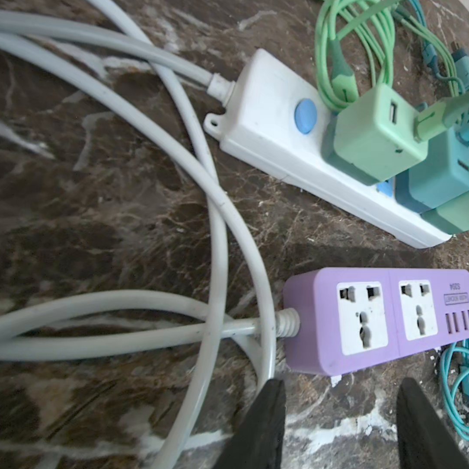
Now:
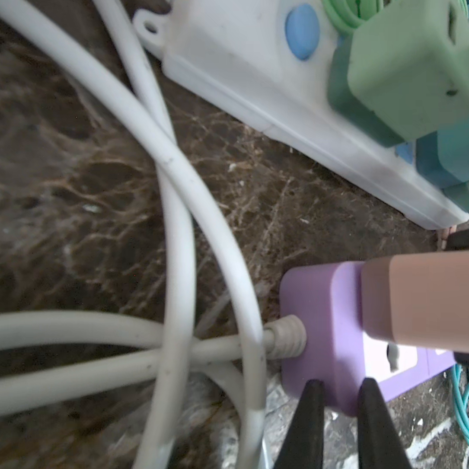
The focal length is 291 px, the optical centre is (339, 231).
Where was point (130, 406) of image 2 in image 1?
[198, 349]
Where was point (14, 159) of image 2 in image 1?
[145, 203]
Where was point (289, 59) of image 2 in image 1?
[297, 135]
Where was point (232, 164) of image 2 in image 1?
[261, 201]
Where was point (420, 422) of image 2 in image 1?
hidden
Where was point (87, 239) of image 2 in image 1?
[178, 247]
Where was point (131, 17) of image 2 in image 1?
[201, 118]
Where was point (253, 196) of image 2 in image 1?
[274, 222]
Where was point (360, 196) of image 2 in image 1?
[355, 221]
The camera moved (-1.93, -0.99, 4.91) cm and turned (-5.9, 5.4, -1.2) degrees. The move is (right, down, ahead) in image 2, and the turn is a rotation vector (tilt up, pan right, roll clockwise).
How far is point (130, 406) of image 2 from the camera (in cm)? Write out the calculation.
Same point in image 1: (198, 349)
Lens distortion: small, but non-square pixels can throw off triangulation
Estimated depth: about 7.9 cm
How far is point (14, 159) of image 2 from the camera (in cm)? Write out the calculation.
Same point in image 1: (145, 203)
Lens distortion: small, but non-square pixels can throw off triangulation
Estimated depth: about 7.1 cm
